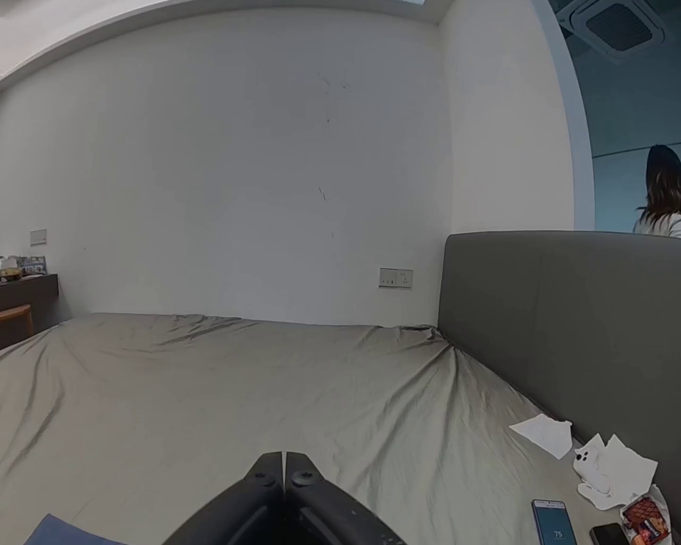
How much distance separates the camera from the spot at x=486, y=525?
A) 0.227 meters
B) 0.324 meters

B)

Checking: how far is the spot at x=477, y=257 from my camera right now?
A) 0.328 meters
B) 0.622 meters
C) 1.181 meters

C)

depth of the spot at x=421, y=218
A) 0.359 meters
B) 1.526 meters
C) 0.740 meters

B)

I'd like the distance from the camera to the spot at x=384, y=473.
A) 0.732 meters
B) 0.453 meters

B)

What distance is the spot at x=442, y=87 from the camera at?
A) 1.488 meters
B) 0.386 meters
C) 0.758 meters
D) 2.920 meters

A)

